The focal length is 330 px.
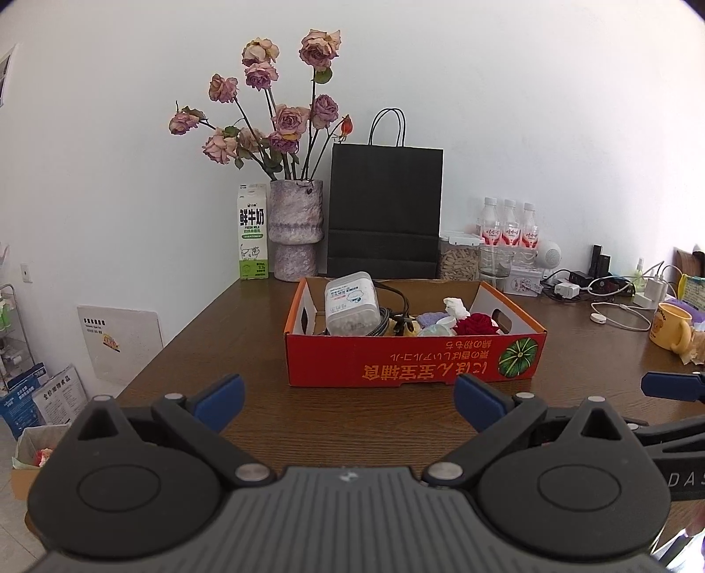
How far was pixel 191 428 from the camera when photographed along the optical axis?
7.3 centimetres

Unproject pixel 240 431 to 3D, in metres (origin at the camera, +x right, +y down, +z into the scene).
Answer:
(-0.108, 0.136, 0.295)

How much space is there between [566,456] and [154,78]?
113.4cm

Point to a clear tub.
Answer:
(353, 304)

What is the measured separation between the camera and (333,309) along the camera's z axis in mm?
395

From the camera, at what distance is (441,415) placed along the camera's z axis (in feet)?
1.084

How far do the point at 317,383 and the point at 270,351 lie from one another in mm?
114

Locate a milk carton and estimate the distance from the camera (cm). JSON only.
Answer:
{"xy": [252, 232], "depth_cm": 75.2}

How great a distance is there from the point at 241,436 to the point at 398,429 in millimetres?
156

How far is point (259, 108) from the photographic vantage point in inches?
29.13

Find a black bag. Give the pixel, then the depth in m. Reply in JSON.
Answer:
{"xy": [386, 212], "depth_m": 0.716}

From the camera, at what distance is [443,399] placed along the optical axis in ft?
1.171

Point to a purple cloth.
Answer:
[432,318]

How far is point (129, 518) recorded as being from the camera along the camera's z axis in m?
0.037

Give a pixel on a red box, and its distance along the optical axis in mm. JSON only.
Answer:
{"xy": [410, 359], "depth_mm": 364}

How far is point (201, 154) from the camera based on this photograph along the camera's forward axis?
2.561 ft

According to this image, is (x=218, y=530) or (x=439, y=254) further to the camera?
(x=439, y=254)

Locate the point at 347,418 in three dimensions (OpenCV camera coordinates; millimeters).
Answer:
(-2, 128, 326)

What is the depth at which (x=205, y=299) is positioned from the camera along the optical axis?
0.910 metres

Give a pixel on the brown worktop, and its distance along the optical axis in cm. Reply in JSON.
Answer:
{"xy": [247, 326], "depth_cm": 53.1}

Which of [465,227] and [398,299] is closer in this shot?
[398,299]

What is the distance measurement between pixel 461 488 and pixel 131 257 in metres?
1.098
